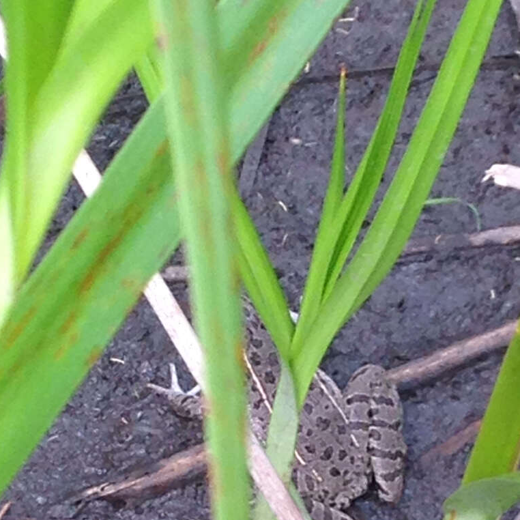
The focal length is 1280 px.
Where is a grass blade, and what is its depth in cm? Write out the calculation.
Position in the image: (327, 214)
Edge pixels: (311, 319), (344, 69)
Span in the image = √((344 - 311)² + (319 - 69)²) = 252 px
True span ≈ 5.8 cm
Depth = focal length × true span / span in the image = 1280 × 5.8 / 252 = 29.5 cm
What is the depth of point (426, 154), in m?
0.282
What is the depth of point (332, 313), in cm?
30.1
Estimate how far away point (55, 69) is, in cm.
21.4
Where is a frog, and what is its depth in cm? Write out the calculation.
Position in the image: (325, 437)
Edge pixels: (246, 359), (394, 501)
Span in the image = √((394 - 246)² + (501 - 359)²) = 205 px
True span ≈ 6.5 cm
Depth = focal length × true span / span in the image = 1280 × 6.5 / 205 = 40.6 cm
